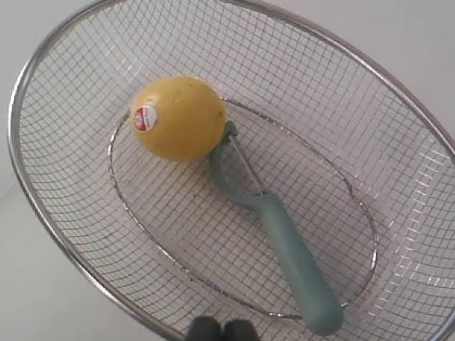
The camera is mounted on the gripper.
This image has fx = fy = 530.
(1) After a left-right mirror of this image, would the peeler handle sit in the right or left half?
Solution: Left.
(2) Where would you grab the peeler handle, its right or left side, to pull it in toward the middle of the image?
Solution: Left.
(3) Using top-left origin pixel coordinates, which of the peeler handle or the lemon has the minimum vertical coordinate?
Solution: The lemon.
